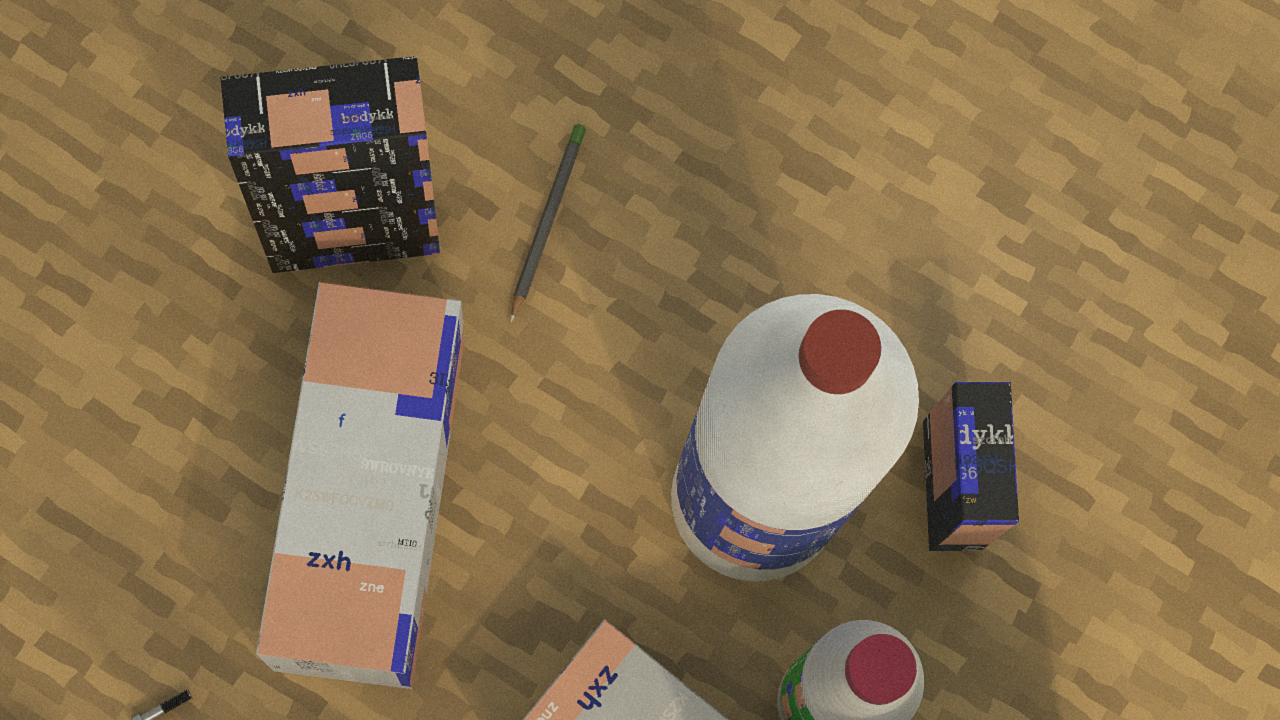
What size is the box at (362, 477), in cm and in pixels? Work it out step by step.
Real size ≈ 19.2 cm
Edge pixels: (333, 678), (391, 291)
Size in the image = √((391 − 333)² + (678 − 291)²) = 391 px
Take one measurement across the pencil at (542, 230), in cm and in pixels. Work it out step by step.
Real size ≈ 11.5 cm
Edge pixels: (510, 321), (580, 125)
Size in the image = √((580 − 510)² + (321 − 125)²) = 208 px
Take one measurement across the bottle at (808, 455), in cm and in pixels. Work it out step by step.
Real size ≈ 8.5 cm
Edge pixels: (711, 373), (862, 500)
Size in the image = √((862 − 711)² + (500 − 373)²) = 197 px
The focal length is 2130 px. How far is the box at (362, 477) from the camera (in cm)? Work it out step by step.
Depth = focal length × real size ÷ size in the image = 2130 × 19.2 ÷ 391 = 104.6 cm
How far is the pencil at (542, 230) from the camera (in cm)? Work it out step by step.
Depth = focal length × real size ÷ size in the image = 2130 × 11.5 ÷ 208 = 117.8 cm
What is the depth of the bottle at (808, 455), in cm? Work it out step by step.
Depth = focal length × real size ÷ size in the image = 2130 × 8.5 ÷ 197 = 91.9 cm
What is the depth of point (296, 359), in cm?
112.3
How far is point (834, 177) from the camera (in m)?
1.165
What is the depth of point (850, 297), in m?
1.149
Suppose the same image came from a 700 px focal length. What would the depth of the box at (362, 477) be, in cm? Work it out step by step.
Depth = focal length × real size ÷ size in the image = 700 × 19.2 ÷ 391 = 34.4 cm
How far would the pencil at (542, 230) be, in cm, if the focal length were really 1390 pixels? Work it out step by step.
Depth = focal length × real size ÷ size in the image = 1390 × 11.5 ÷ 208 = 76.9 cm
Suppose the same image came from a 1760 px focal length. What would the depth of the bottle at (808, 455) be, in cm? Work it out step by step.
Depth = focal length × real size ÷ size in the image = 1760 × 8.5 ÷ 197 = 75.9 cm
